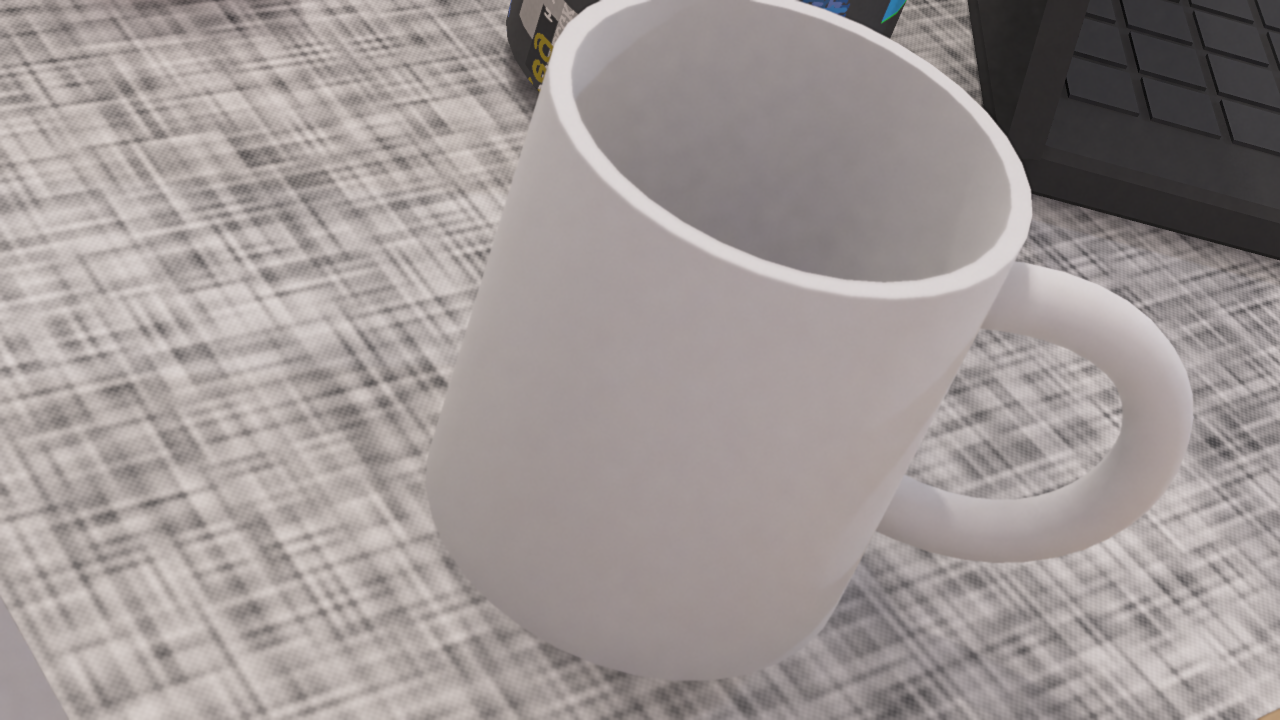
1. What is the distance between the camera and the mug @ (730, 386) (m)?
0.275 m
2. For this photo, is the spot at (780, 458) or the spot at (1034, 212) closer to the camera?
the spot at (780, 458)
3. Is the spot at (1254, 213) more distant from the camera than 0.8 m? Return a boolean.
false
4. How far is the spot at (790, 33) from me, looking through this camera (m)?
0.316 m
